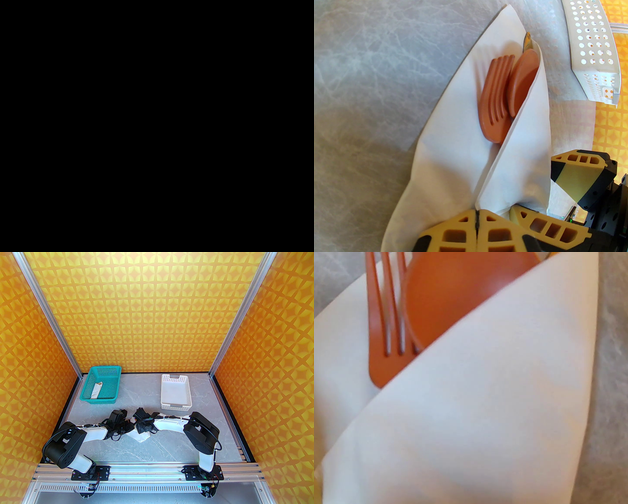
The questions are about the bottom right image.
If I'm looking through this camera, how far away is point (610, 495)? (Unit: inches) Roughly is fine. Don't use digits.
three inches

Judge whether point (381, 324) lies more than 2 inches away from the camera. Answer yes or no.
yes

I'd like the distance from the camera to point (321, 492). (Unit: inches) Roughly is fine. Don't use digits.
three inches

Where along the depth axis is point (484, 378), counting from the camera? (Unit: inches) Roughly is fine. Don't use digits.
three inches

